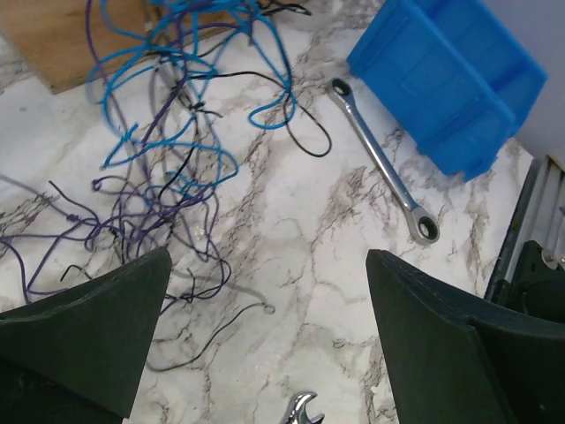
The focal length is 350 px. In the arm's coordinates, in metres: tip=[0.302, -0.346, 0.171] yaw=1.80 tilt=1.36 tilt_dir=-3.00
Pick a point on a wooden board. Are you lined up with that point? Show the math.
Wooden board: pixel (44, 30)
Going straight down, the gripper lands at: (204, 320)
Offset right in the picture ≈ -0.168 m
Offset up in the picture ≈ 0.227 m
Picture right, in the arm's axes = (cos(yaw), sin(yaw)) = (cos(1.80), sin(1.80)) = (-0.227, 0.974)
Picture up, in the arm's axes = (-sin(yaw), cos(yaw)) = (-0.974, -0.227)
Move = offset right × picture right + offset up × picture up = -0.168 × (-0.227, 0.974) + 0.227 × (-0.974, -0.227) = (-0.183, -0.215) m
Goal = tip + move = (0.302, -0.346) + (-0.183, -0.215) = (0.119, -0.561) m
Length of the move = √((-0.183)² + (-0.215)²) = 0.282 m
Lined up (within 0.02 m)? 0.282 ≥ 0.02, so no
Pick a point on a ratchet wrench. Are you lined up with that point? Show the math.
Ratchet wrench: pixel (422, 227)
Going straight down, the gripper lands at: (204, 320)
Offset right in the picture ≈ 0.241 m
Offset up in the picture ≈ 0.122 m
Picture right, in the arm's axes = (cos(yaw), sin(yaw)) = (cos(1.80), sin(1.80)) = (-0.227, 0.974)
Picture up, in the arm's axes = (-sin(yaw), cos(yaw)) = (-0.974, -0.227)
Move = offset right × picture right + offset up × picture up = 0.241 × (-0.227, 0.974) + 0.122 × (-0.974, -0.227) = (-0.174, 0.207) m
Goal = tip + move = (0.302, -0.346) + (-0.174, 0.207) = (0.128, -0.139) m
Length of the move = √((-0.174)² + 0.207²) = 0.270 m
Lined up (within 0.02 m)? 0.270 ≥ 0.02, so no
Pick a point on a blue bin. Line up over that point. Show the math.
Blue bin: pixel (440, 61)
Going straight down, the gripper lands at: (204, 320)
Offset right in the picture ≈ 0.213 m
Offset up in the picture ≈ 0.278 m
Picture right, in the arm's axes = (cos(yaw), sin(yaw)) = (cos(1.80), sin(1.80)) = (-0.227, 0.974)
Picture up, in the arm's axes = (-sin(yaw), cos(yaw)) = (-0.974, -0.227)
Move = offset right × picture right + offset up × picture up = 0.213 × (-0.227, 0.974) + 0.278 × (-0.974, -0.227) = (-0.319, 0.144) m
Goal = tip + move = (0.302, -0.346) + (-0.319, 0.144) = (-0.017, -0.202) m
Length of the move = √((-0.319)² + 0.144²) = 0.350 m
Already lined up (within 0.02 m)? 0.350 ≥ 0.02, so no
